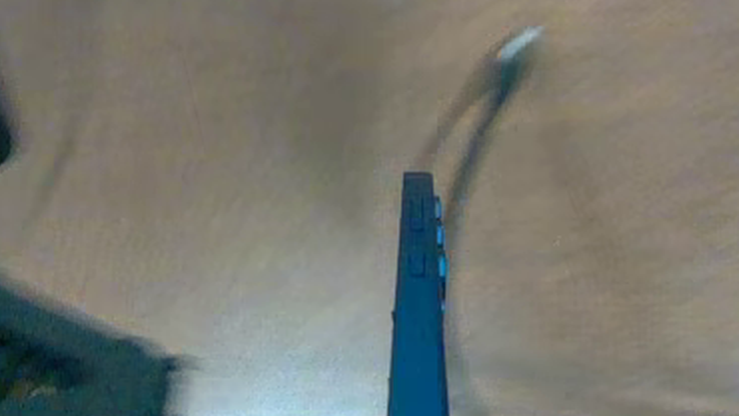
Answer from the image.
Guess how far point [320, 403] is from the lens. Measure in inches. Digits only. 11.7
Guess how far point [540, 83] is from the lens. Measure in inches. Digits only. 9.5
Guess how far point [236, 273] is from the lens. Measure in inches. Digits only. 12.6
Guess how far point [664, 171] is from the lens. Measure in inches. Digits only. 8.6
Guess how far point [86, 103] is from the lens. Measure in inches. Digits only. 14.5
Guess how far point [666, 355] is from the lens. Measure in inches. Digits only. 8.7
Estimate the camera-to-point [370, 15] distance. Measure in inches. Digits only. 10.9
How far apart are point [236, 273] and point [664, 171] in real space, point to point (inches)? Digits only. 7.8
